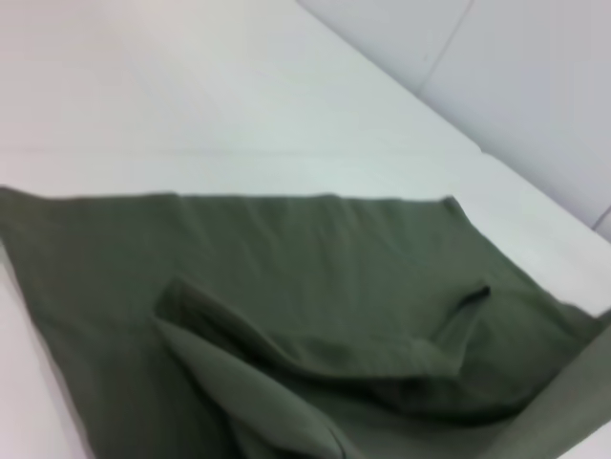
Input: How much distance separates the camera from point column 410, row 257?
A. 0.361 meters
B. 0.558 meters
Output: B.
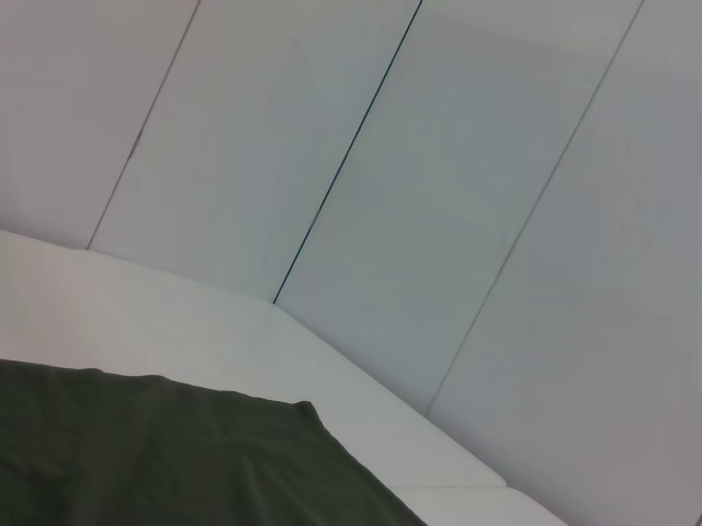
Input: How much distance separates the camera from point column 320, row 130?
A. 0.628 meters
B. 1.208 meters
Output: B.
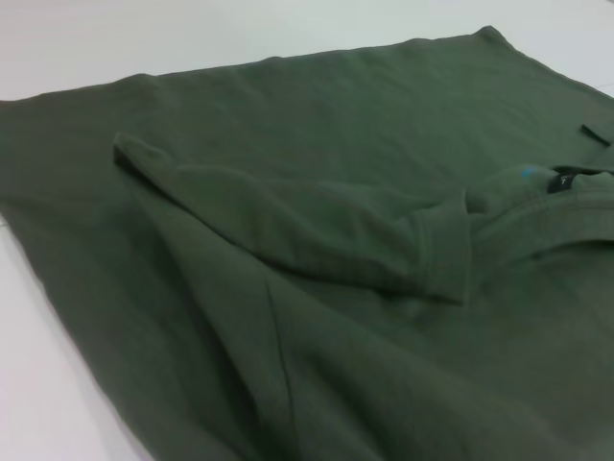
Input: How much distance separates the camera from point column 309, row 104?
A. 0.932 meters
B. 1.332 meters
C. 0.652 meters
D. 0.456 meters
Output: D.
